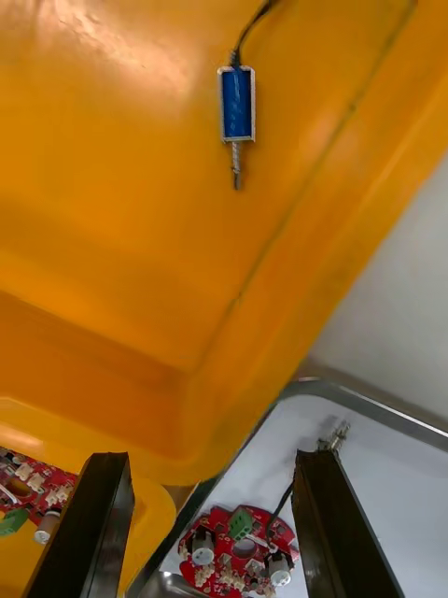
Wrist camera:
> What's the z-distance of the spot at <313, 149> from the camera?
It's about 182 mm away.
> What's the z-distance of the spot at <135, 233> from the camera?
It's about 198 mm away.
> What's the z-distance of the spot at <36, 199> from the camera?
It's about 191 mm away.
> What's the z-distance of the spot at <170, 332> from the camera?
It's about 219 mm away.
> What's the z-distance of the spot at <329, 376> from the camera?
It's about 231 mm away.
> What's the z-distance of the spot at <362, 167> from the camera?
It's about 140 mm away.
